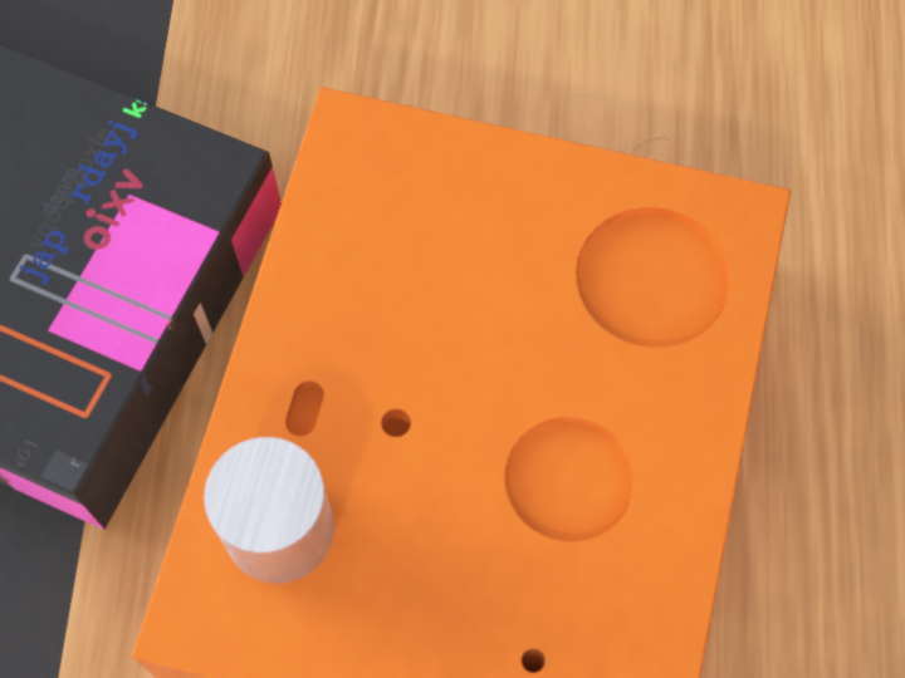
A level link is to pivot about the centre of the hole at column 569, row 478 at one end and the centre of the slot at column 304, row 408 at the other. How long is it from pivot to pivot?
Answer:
0.060 metres.
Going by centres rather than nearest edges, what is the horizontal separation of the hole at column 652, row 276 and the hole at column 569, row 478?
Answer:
0.052 metres.
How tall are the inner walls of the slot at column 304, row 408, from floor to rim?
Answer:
0.004 metres.
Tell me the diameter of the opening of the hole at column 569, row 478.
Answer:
0.028 metres.
